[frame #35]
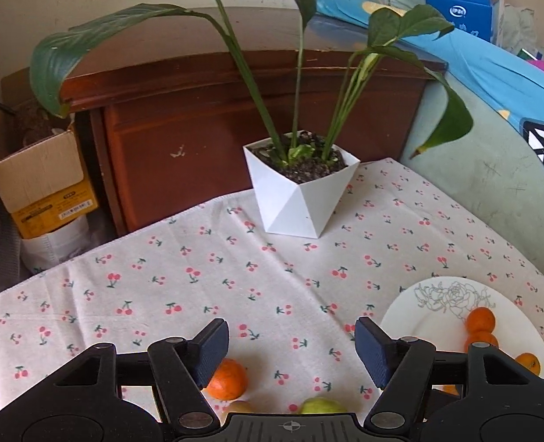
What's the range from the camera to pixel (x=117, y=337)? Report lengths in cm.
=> 23.4 cm
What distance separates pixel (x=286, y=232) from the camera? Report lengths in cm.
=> 34.3 cm
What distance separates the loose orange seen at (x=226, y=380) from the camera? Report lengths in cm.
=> 19.8 cm
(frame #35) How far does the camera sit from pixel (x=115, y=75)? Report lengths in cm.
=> 20.6 cm
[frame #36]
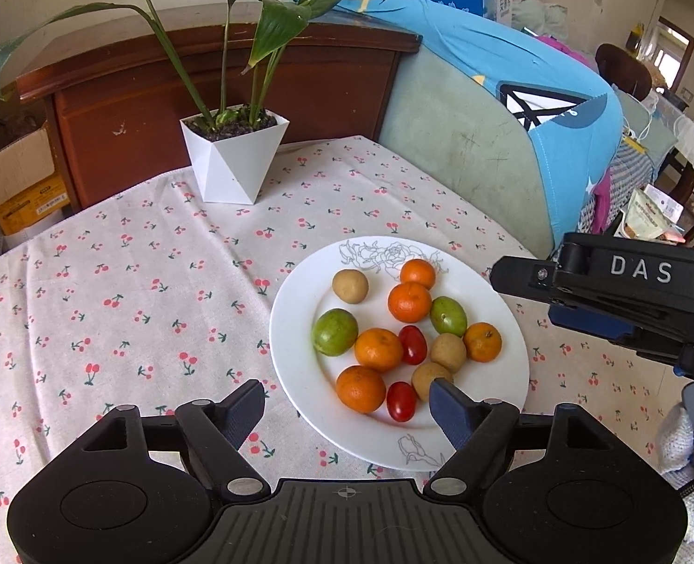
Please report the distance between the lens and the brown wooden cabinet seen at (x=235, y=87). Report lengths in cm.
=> 32.7 cm
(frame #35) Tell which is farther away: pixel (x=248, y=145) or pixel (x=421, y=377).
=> pixel (x=248, y=145)
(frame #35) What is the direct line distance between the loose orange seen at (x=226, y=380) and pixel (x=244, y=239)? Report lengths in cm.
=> 16.1 cm
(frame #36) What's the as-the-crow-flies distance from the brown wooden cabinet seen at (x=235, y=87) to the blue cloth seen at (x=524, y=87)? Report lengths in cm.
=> 33.1 cm
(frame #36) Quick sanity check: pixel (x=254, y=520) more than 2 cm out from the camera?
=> yes
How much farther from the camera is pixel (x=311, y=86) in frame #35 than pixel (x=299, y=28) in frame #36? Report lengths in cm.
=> 18.9 cm
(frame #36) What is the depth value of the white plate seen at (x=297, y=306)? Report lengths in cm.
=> 25.3 cm
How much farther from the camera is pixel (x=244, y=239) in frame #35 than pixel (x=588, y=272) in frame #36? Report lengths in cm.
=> 24.3 cm
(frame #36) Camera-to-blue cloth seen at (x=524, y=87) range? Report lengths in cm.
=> 32.6 cm
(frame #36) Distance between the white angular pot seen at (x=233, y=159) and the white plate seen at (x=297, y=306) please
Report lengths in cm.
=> 15.2 cm
